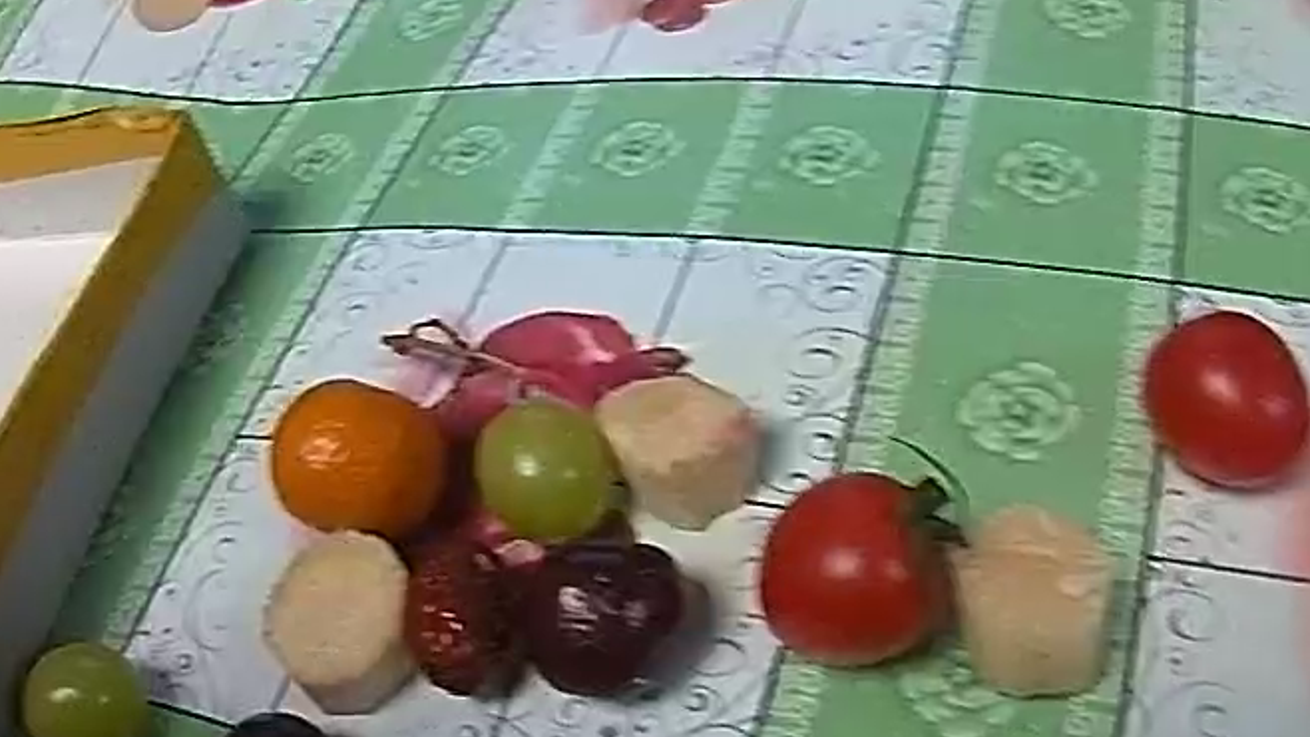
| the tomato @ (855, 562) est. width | 3 cm. |
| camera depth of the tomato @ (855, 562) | 19 cm. |
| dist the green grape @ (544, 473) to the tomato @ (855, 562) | 6 cm. |
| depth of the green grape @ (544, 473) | 22 cm. |
